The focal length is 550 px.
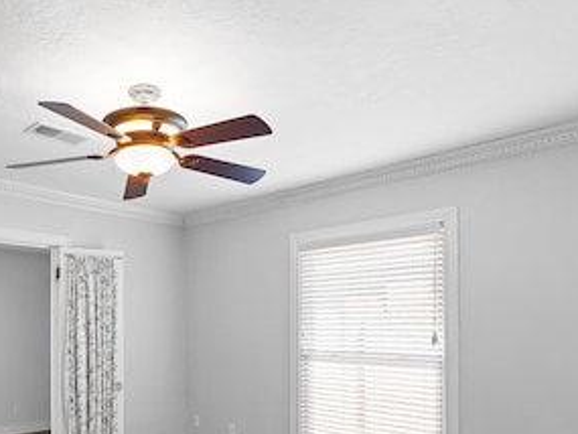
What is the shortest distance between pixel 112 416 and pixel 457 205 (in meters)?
3.31

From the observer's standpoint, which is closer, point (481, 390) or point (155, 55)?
point (155, 55)

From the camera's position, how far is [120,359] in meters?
4.70

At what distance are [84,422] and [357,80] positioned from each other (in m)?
3.51

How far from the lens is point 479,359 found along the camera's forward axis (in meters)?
3.85

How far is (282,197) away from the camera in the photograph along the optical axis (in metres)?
5.07

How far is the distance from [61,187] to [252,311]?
2059mm

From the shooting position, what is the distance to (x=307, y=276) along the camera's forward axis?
16.0 ft

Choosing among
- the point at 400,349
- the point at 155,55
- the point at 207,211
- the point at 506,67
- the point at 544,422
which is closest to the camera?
the point at 155,55

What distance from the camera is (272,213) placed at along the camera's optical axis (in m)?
5.16

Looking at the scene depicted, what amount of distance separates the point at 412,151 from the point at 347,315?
135 centimetres

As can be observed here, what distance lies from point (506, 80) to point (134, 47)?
5.95 feet

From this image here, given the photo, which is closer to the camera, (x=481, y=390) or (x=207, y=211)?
(x=481, y=390)

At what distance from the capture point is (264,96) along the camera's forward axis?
3.03 m

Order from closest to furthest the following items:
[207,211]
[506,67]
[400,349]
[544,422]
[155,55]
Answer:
[155,55] < [506,67] < [544,422] < [400,349] < [207,211]

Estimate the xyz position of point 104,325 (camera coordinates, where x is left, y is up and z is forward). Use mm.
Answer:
(1686, -985, 4675)

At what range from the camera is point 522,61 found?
2.91 m

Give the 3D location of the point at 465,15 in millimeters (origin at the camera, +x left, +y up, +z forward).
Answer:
(-631, 732, 2456)

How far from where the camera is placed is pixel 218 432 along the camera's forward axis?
5.17 meters

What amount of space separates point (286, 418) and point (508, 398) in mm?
1842

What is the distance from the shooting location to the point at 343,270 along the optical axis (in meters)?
4.66

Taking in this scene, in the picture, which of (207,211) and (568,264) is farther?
(207,211)

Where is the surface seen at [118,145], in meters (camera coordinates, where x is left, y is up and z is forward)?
(0.81, 0.33, 2.56)
